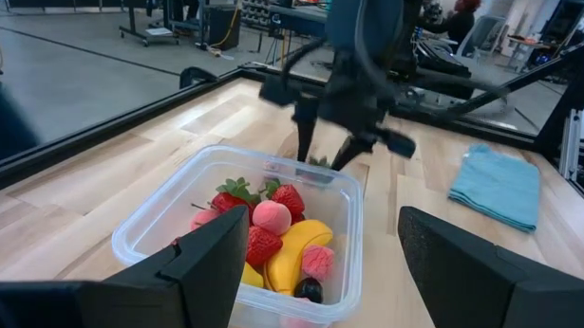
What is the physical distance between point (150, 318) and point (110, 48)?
4.428 meters

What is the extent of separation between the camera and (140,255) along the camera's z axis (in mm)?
220

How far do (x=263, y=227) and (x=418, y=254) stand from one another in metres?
0.216

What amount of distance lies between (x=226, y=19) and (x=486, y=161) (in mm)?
4386

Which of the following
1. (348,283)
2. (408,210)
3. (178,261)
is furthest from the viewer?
(348,283)

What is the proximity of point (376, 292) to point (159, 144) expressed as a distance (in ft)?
1.271

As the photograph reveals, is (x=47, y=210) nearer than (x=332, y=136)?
Yes

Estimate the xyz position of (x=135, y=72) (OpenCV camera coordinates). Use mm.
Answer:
(-1608, -940, 3165)

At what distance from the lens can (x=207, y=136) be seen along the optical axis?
0.558 m

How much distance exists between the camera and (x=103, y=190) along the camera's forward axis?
1.169ft

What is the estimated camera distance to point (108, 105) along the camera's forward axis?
96.95 inches

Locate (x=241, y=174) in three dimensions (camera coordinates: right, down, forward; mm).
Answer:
(-63, 14, 388)

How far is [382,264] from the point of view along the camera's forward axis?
12.65 inches

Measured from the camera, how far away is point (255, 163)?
37.7cm

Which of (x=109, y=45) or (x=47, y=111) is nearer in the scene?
(x=47, y=111)

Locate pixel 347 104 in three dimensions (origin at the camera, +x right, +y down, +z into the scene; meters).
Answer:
(0.052, -0.056, 0.291)

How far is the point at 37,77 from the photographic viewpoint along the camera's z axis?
107.81 inches

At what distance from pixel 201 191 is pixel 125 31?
15.297 feet

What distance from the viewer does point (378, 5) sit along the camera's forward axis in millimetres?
247

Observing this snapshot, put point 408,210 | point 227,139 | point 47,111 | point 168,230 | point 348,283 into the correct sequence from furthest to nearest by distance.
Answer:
point 47,111, point 227,139, point 168,230, point 348,283, point 408,210

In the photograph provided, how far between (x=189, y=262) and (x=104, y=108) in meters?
2.806

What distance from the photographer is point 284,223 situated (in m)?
0.301

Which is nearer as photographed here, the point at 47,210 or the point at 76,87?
the point at 47,210
